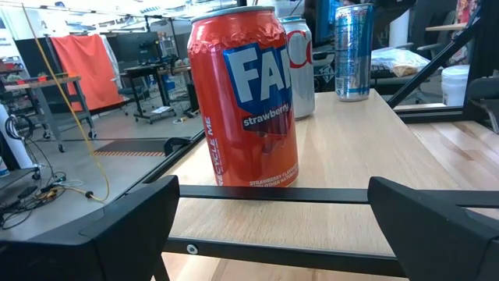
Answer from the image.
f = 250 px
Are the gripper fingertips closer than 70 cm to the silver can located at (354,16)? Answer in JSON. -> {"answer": true}
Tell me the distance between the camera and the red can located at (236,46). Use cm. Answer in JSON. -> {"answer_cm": 16.6}
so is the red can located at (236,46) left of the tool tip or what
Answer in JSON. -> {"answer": true}
